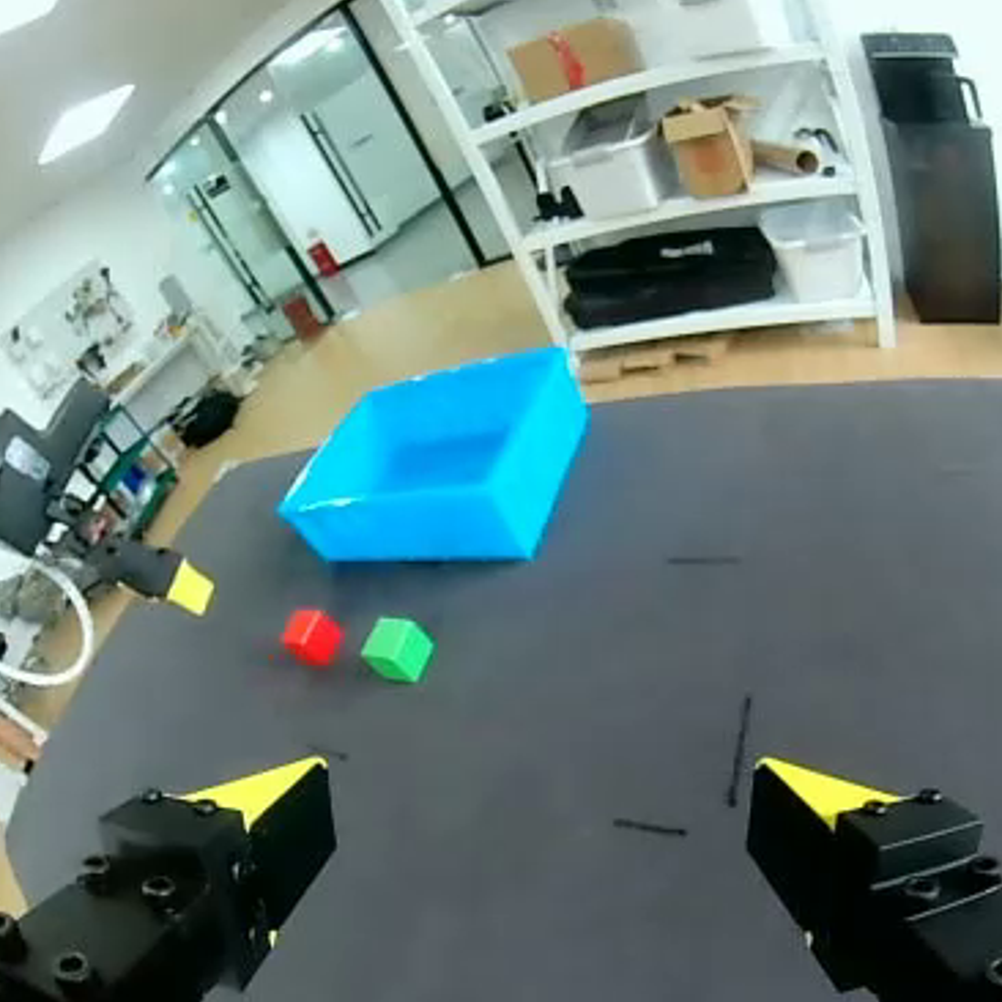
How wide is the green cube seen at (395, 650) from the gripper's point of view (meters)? I'd say 0.046 meters.
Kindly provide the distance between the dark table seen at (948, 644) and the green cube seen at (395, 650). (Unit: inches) About 12.7 inches, straight-line.
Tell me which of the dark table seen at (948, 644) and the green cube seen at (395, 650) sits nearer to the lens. The dark table is closest.
